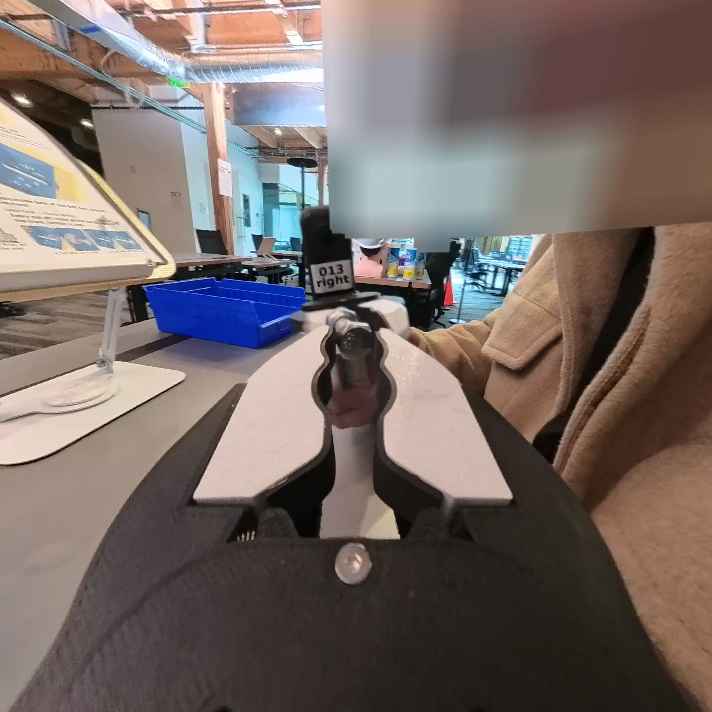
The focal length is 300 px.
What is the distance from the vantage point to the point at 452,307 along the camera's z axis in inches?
189.66

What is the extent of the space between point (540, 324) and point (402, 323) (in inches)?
6.78

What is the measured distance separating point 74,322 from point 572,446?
4319 mm

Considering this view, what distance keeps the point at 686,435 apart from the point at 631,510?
38mm

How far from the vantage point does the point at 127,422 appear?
1.182 ft

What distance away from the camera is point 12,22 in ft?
10.99

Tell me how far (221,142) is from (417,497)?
5243mm

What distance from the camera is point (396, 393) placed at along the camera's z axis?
0.294 feet

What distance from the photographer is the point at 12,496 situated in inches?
10.04

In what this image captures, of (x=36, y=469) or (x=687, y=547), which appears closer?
(x=687, y=547)

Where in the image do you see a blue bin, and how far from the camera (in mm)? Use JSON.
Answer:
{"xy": [216, 312], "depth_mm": 606}

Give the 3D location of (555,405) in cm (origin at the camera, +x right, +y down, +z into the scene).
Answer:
(16.2, 4.0, 24.3)

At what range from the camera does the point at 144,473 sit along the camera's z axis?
288mm

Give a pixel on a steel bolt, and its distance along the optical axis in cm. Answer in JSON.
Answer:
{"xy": [352, 342], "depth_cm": 13.5}

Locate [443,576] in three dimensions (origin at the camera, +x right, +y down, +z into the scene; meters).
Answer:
(0.014, 0.035, 0.047)

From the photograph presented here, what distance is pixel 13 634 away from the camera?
0.17 m

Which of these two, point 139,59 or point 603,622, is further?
point 139,59

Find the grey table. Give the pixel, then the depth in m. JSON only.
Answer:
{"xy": [58, 520], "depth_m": 0.237}

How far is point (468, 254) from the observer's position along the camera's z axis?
4628mm

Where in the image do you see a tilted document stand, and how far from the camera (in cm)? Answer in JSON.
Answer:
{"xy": [69, 231], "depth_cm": 36.8}

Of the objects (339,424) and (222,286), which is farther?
(222,286)
